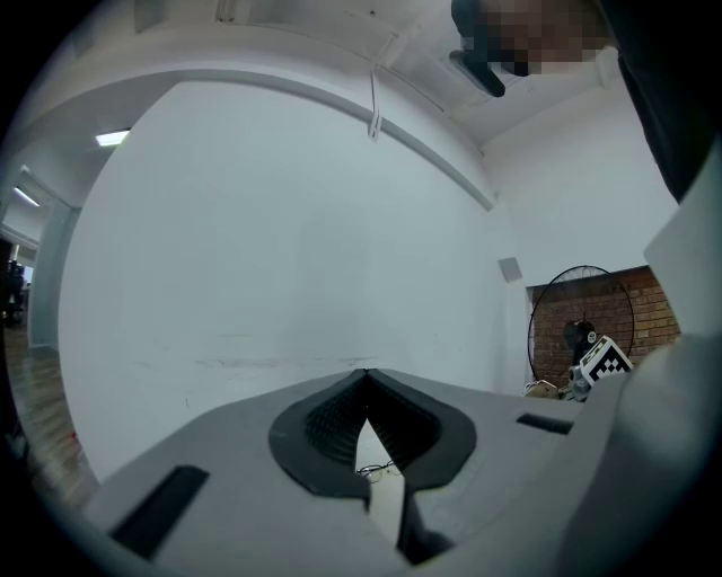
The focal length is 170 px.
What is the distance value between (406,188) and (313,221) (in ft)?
1.632

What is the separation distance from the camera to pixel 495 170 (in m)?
1.296

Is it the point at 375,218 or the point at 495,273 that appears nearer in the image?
the point at 375,218

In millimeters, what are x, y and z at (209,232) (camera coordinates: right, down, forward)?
(-393, -142, 342)

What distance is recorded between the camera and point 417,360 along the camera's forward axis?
1.964 ft

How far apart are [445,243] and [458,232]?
0.639ft

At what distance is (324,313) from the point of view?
0.463 metres

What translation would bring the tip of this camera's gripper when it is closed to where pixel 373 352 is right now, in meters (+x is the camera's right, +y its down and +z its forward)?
(0.032, 0.152, 0.407)

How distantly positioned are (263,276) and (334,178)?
1.356 ft

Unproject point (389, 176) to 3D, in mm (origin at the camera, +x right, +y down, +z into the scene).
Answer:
(127, -496, 673)

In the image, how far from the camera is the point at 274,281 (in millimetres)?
413

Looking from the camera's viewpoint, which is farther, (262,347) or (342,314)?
(342,314)

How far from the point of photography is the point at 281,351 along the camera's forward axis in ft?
1.297

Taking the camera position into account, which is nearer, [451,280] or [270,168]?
[270,168]

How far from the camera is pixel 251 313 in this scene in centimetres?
37.5

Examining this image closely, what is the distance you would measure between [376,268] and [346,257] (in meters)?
0.109

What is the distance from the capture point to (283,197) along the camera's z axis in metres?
0.447

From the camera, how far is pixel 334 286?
48.8 cm

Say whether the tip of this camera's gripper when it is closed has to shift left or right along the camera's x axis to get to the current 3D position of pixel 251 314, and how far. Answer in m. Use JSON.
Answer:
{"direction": "left", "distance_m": 0.279}

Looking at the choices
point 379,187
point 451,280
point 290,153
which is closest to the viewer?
point 290,153

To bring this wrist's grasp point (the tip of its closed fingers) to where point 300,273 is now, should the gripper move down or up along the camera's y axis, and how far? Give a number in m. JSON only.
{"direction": "up", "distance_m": 0.092}

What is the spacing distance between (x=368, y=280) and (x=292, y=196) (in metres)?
0.352

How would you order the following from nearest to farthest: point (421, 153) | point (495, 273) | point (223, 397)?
point (223, 397) → point (421, 153) → point (495, 273)

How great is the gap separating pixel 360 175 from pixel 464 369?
3.344 ft

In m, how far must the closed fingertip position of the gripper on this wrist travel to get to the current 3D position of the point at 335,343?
0.379

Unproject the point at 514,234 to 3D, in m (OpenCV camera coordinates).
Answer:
(1.291, -0.443, 1.108)

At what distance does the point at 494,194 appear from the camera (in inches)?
51.62
